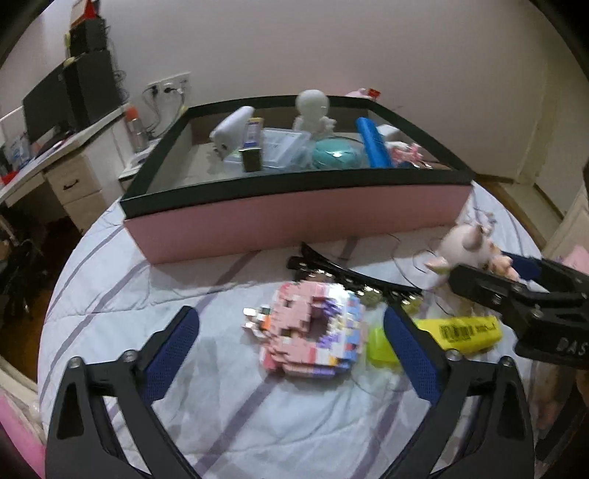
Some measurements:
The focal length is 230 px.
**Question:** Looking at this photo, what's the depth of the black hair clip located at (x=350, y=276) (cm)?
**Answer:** about 13.7 cm

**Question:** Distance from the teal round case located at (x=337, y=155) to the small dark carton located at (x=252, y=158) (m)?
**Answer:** about 0.084 m

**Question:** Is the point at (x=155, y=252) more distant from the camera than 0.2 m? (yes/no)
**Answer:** no

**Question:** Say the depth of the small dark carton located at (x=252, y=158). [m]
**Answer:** about 0.158 m

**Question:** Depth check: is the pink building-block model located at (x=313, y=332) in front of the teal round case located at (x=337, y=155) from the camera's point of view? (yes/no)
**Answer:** yes

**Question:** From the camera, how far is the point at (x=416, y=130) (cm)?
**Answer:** about 20.9 cm

